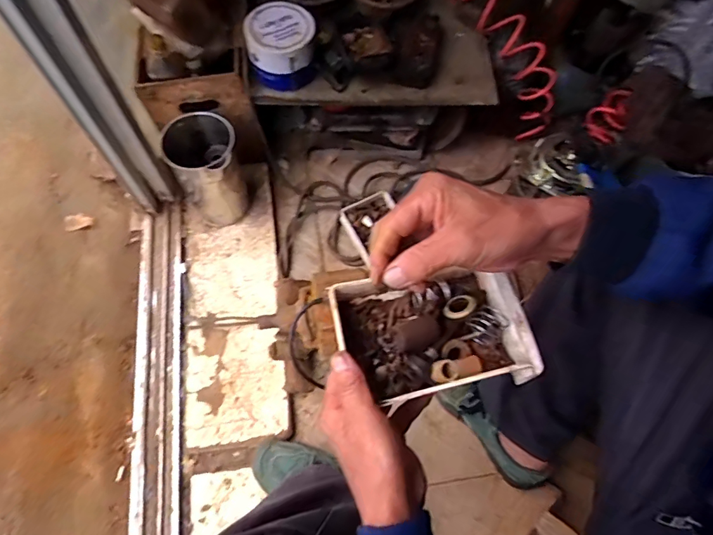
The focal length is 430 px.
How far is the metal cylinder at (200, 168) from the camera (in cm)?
88.2
